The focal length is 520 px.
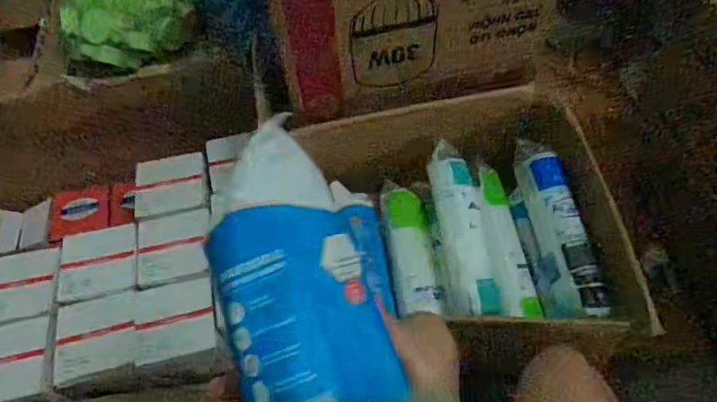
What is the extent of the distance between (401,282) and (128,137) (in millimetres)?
688

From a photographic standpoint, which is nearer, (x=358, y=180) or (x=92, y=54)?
(x=358, y=180)

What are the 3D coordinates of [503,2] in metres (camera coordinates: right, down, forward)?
(0.223, -0.306, 0.806)

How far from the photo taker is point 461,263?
0.771 meters

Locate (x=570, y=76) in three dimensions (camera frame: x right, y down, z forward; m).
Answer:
(0.315, -0.185, 0.778)

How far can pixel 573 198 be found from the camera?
0.782m

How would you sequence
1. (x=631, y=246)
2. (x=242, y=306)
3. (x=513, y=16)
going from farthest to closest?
1. (x=513, y=16)
2. (x=631, y=246)
3. (x=242, y=306)

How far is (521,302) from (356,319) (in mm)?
575

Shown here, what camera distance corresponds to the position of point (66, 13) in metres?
1.007

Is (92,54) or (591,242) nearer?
(591,242)

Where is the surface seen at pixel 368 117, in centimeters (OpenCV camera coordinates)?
(1.7, -13.7, 86.2)

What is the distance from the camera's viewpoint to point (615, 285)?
0.714 meters

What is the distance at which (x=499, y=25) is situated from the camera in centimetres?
82.3

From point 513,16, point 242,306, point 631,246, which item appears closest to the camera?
point 242,306

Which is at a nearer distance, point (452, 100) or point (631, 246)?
point (631, 246)

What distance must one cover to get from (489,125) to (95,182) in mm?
807

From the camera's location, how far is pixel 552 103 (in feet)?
2.634

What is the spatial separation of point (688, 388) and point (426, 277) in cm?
36.0

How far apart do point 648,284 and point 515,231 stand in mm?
206

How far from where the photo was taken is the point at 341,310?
27.8 cm

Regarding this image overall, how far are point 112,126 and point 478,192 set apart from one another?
0.771m

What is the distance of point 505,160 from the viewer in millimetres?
853

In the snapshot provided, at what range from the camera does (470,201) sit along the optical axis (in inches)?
31.77
